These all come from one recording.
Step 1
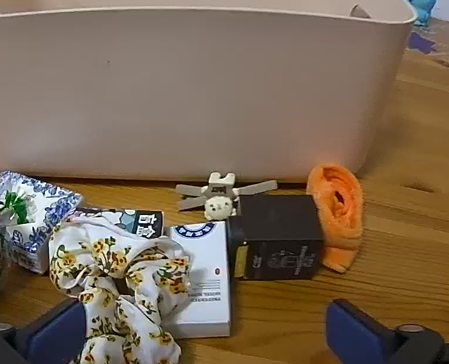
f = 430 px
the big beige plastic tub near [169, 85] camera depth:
21.4 centimeters
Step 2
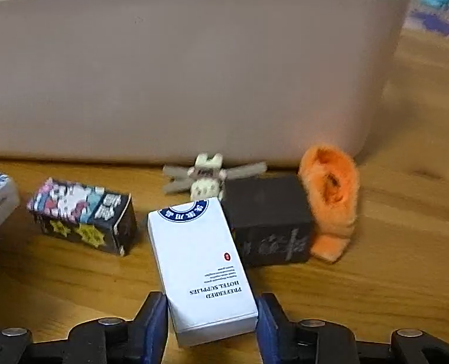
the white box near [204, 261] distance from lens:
15.1 centimeters
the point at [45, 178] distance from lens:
25.8 centimeters
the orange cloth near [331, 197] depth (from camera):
21.5 centimeters
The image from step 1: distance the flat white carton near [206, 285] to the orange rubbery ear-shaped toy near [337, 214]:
8.5 centimeters
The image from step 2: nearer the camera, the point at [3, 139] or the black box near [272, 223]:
the black box near [272, 223]
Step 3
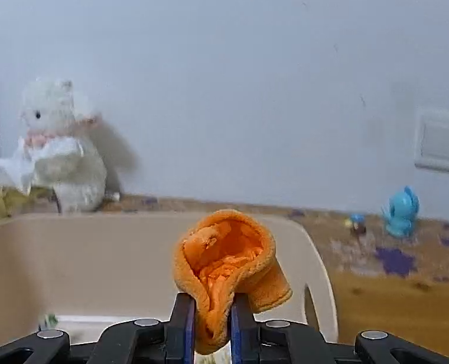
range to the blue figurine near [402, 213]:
59.5 centimeters
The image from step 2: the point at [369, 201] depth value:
25.0 centimeters
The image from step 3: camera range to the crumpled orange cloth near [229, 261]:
14.5 centimeters
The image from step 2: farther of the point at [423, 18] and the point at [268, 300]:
the point at [423, 18]
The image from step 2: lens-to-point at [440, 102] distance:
33.9 centimeters
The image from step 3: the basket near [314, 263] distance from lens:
32.7 centimeters
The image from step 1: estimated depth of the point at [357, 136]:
24.7 centimeters
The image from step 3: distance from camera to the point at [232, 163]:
71.9 centimeters
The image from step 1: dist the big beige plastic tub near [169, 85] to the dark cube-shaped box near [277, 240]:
9.2 centimeters
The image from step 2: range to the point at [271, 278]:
20.9 centimeters
